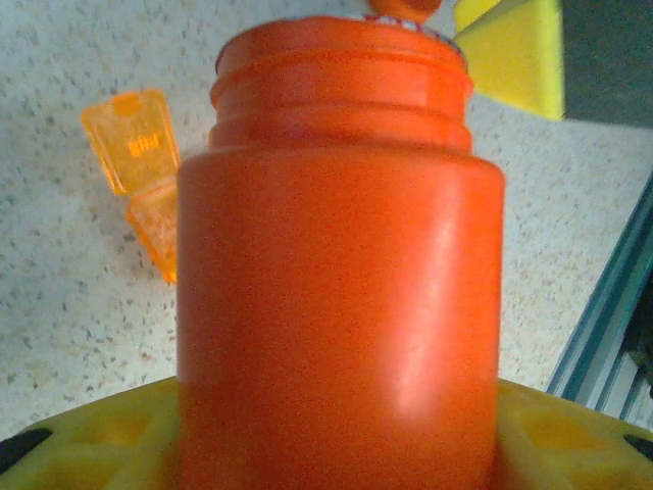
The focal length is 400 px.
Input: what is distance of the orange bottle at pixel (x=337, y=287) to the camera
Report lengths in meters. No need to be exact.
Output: 0.05 m
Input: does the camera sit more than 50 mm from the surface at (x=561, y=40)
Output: Yes
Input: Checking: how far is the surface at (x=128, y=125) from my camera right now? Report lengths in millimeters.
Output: 134 mm
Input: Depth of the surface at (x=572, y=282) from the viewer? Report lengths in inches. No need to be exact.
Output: 12 in
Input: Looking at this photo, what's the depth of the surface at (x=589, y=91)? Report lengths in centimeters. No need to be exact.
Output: 10 cm
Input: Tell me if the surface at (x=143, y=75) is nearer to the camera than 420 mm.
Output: Yes
